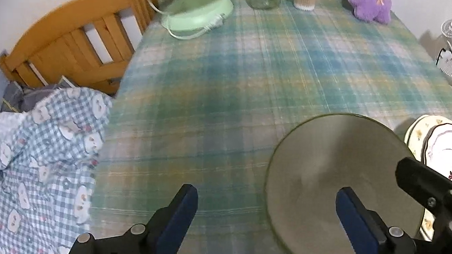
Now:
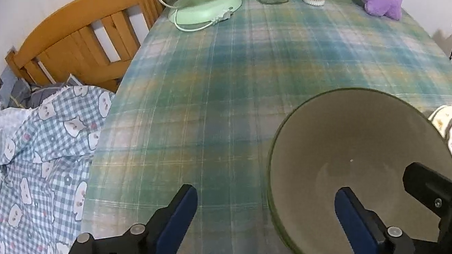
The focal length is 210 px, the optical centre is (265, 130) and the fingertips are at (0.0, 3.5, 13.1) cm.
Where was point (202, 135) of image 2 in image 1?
[200, 146]
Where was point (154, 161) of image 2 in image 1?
[156, 170]
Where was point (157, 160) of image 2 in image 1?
[158, 169]
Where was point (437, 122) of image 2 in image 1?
[416, 133]
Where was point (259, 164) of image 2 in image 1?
[254, 173]
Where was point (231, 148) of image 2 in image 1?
[227, 158]
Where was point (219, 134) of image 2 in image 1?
[216, 144]
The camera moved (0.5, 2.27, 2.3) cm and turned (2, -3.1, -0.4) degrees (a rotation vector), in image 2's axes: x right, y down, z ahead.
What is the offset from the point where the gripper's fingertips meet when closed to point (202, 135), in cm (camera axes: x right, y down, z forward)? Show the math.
Same point in image 1: (200, 146)
Lens distortion: small
With the camera's turn undone = (200, 146) rotated by (-2, 3.1, 0.4) degrees = (212, 153)
Parallax in y = 153 - 135 = 18 px
Pixels from centre = 153 - 130 = 23 px
Depth = (focal length × move down - pixels from centre × move ahead) / parallax = (210 × 2.27 - 23 × 2.3) / 18 = (476.7 - 52.9) / 18 = 423.8 / 18 = 23.5 cm
Right of the camera ≈ -7.4 cm
Down from the camera ≈ 0.6 cm
From the fingertips = (right, down, depth) - fingertips = (-7.4, 0.6, 23.5) - (0.0, 3.5, 13.1) = (-7.4, -2.9, 10.4) cm
Would the fingertips close on that exact spot? no
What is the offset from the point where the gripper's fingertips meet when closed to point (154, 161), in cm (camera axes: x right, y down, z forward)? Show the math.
Same point in image 1: (156, 170)
Lens distortion: significant, but it mostly cancels in the depth
With the camera's turn undone = (156, 170) rotated by (-2, 3.1, 0.4) degrees = (169, 176)
Parallax in x = 169 - 154 = 15 px
Pixels from centre = 169 - 265 = -96 px
Depth = (focal length × move right - pixels from centre × move ahead) / parallax = (210 × 0.5 - (-96) × 2.3) / 15 = (105 - (-220.8)) / 15 = 325.8 / 15 = 21.7 cm
Right of the camera ≈ -12.9 cm
Down from the camera ≈ 3.5 cm
From the fingertips = (right, down, depth) - fingertips = (-12.9, 3.5, 21.7) - (0.0, 3.5, 13.1) = (-12.9, 0.0, 8.6) cm
Would the fingertips close on that exact spot? no
